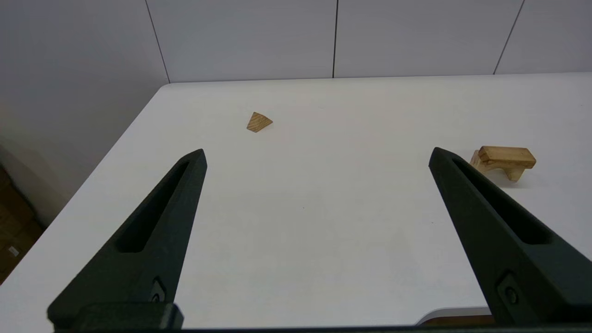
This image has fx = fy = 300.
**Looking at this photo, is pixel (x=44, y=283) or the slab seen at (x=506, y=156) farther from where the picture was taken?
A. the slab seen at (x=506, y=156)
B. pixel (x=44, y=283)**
A

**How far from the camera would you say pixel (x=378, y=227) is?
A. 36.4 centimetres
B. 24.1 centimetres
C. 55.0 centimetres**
A

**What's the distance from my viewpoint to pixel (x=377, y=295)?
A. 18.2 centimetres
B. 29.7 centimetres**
B

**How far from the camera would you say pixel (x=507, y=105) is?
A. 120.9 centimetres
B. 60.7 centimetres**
B

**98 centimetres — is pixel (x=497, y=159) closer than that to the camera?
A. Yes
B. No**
A

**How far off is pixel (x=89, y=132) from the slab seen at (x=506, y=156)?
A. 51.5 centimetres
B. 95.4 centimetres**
B

